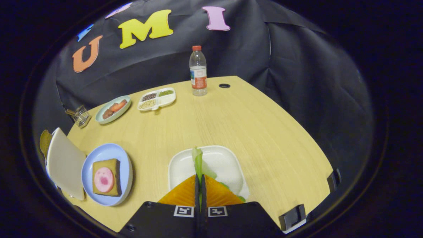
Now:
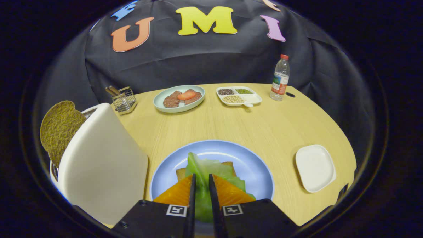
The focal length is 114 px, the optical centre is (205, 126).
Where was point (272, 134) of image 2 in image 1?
[165, 134]
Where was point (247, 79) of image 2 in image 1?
[187, 76]
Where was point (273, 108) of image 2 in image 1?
[186, 106]
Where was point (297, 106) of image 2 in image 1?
[223, 97]
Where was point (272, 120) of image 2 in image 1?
[176, 119]
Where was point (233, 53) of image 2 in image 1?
[168, 54]
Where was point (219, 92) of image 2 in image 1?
[143, 98]
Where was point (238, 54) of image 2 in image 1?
[173, 54]
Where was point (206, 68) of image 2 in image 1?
[145, 74]
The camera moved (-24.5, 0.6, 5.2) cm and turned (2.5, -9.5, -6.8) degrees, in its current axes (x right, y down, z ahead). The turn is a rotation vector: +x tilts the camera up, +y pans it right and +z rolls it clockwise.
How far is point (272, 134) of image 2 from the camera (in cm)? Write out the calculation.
Match in image 1: (165, 134)
Lens distortion: too large to triangulate
Depth by eye ≈ 27.0 cm
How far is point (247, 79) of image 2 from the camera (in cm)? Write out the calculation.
Match in image 1: (187, 76)
Lens distortion: too large to triangulate
Depth by eye ≈ 67.6 cm
